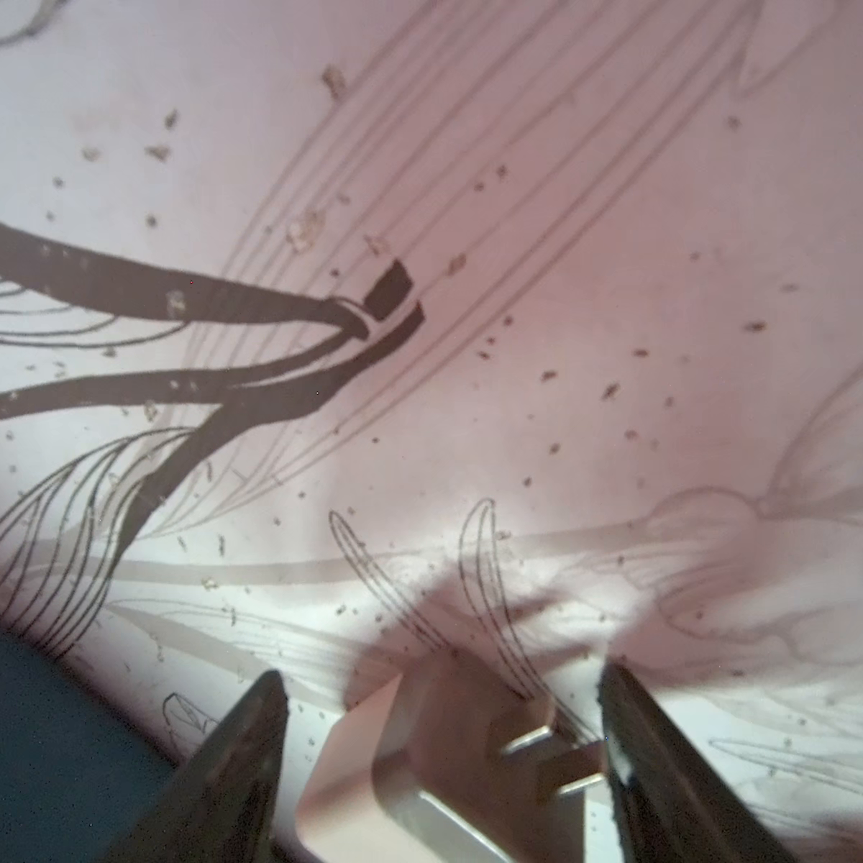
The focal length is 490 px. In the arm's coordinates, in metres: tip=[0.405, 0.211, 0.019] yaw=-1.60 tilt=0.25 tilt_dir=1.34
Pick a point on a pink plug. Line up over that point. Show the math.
Pink plug: pixel (438, 754)
Going straight down, the gripper lands at: (447, 702)
Offset right in the picture ≈ 0.000 m
Offset up in the picture ≈ -0.001 m
Picture right, in the arm's axes = (cos(yaw), sin(yaw)) = (cos(-1.60), sin(-1.60)) = (-0.029, -1.000)
Picture up, in the arm's axes = (-sin(yaw), cos(yaw)) = (1.000, -0.029)
Move = offset right × picture right + offset up × picture up = 0.000 × (-0.029, -1.000) + (-0.001) × (1.000, -0.029) = (-0.001, 0.000) m
Target = tip + move = (0.405, 0.211) + (-0.001, 0.000) = (0.404, 0.211) m
Distance to move = √((-0.001)² + 0.000²) = 0.001 m
Lined up before moving (within 0.02 m)? 0.001 < 0.02, so yes
